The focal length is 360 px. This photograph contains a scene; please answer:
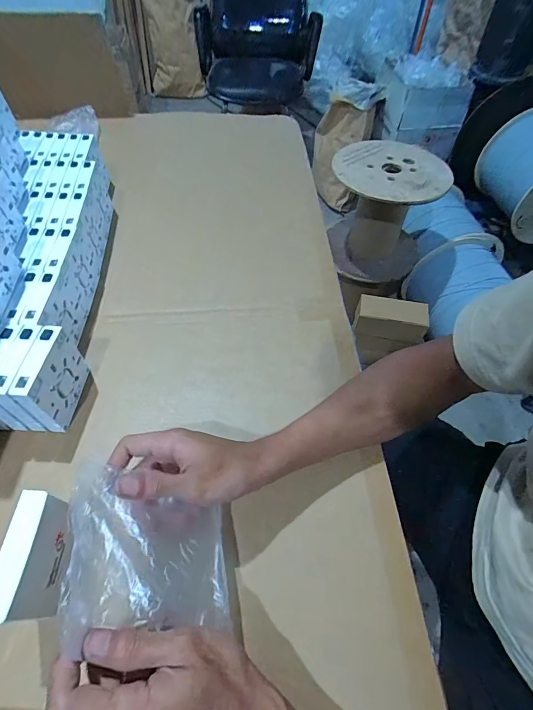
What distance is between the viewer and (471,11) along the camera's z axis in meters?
1.62

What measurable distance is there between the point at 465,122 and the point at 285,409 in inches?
69.39

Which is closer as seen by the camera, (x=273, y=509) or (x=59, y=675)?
(x=59, y=675)

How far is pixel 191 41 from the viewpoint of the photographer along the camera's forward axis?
87.33 inches

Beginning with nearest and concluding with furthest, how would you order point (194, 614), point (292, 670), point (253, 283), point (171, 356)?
point (194, 614), point (292, 670), point (171, 356), point (253, 283)

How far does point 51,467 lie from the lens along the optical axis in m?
0.38

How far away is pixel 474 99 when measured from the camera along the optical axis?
156.7 centimetres

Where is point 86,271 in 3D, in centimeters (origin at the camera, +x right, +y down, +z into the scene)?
(-25.5, -11.9, 51.1)

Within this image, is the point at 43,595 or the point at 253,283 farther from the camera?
the point at 253,283

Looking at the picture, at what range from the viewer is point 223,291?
1.773 feet

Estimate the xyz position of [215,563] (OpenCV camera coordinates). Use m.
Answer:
(-0.043, 0.176, 0.303)

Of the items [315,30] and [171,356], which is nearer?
[171,356]

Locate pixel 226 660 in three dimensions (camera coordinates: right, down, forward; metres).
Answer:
(-0.027, 0.204, 0.240)

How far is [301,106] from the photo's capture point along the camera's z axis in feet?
7.73

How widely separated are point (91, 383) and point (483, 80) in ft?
6.61

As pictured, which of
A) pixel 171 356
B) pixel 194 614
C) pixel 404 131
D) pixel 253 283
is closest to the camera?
pixel 194 614

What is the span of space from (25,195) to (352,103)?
152.2 centimetres

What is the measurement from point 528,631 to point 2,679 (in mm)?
448

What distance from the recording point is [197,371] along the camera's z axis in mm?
469

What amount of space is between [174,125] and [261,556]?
3.092 feet

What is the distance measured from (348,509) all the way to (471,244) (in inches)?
47.01

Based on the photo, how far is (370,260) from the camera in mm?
1188

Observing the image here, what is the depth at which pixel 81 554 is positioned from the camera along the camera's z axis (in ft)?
0.85
